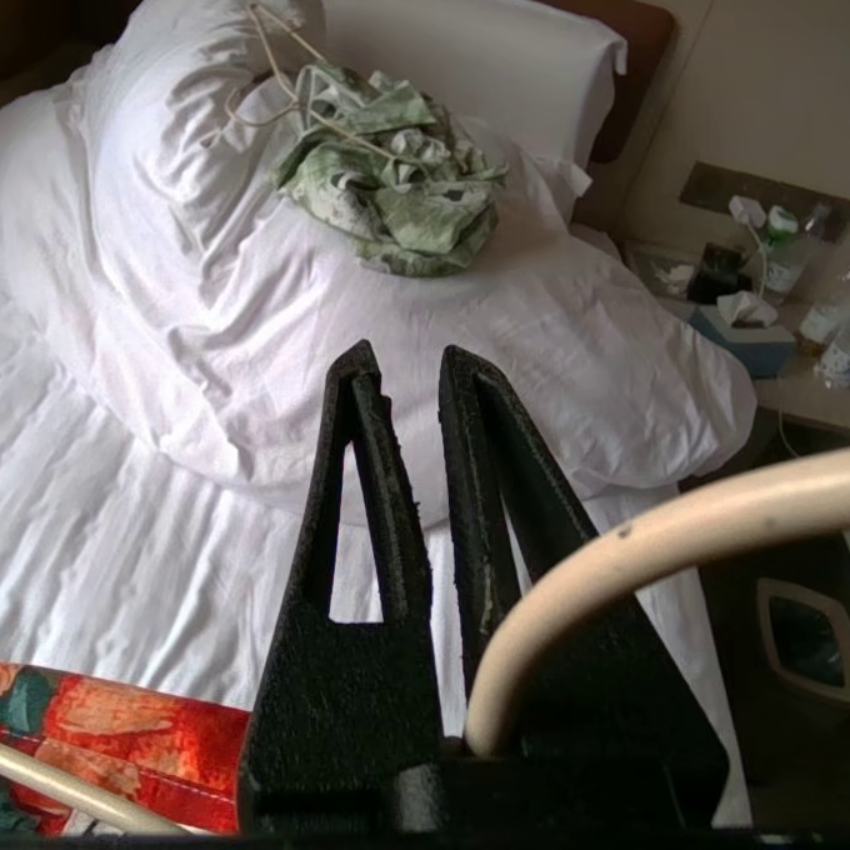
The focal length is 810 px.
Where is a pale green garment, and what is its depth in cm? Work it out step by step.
Location: (413, 204)
Edge pixels: (296, 91), (479, 250)
Size in pixels = √((479 − 296)² + (250 − 91)²) = 242 px
Physical size ≈ 28.1 cm
Distance from the camera = focal length × physical size / size in pixels = 810 × 28.1 / 242 = 94.1 cm
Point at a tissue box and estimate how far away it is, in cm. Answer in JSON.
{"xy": [763, 345], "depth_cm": 146.4}
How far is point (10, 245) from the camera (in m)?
1.08
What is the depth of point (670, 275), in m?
1.62
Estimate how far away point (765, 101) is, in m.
1.51
